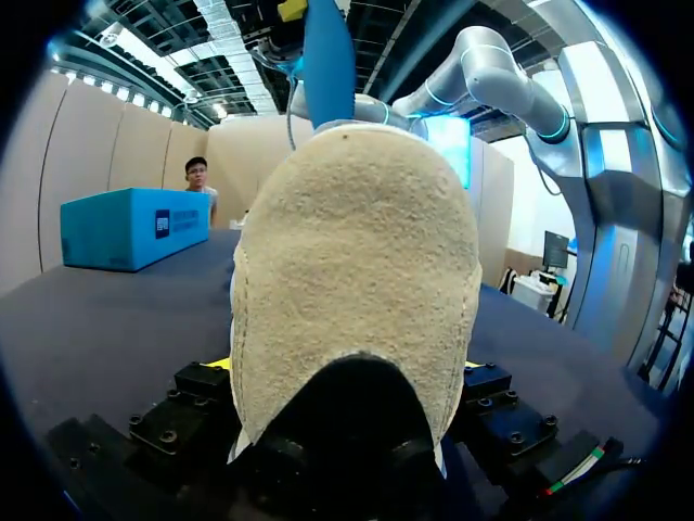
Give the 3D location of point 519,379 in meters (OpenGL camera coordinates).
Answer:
(0.139, -0.090, -0.125)

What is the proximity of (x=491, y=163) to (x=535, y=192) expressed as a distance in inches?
33.37

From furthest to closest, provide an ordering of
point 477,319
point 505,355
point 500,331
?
point 477,319 > point 500,331 > point 505,355

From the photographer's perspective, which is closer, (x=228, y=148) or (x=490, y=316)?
(x=490, y=316)

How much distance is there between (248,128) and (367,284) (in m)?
2.741

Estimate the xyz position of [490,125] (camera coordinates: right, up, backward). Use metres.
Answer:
(2.844, 2.738, -3.164)

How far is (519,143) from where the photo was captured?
93.09 inches

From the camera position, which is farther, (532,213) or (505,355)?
(532,213)

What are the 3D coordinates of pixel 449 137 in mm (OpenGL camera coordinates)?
(895, 1098, -1588)

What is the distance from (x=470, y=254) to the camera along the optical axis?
0.062 meters

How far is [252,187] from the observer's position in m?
2.175

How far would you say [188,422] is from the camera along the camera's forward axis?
0.042 meters

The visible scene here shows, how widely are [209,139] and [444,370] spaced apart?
3.086 m

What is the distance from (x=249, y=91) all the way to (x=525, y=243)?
577.5cm

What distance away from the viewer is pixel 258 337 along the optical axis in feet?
0.180

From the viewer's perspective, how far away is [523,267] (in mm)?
2179

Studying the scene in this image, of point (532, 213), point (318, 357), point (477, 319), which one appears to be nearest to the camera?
point (318, 357)

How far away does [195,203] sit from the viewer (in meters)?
0.495

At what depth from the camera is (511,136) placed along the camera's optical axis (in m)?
2.862

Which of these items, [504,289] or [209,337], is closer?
[209,337]

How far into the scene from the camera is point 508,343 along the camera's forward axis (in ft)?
0.592

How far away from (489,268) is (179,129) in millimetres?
4045

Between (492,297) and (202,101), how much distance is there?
653.7 cm
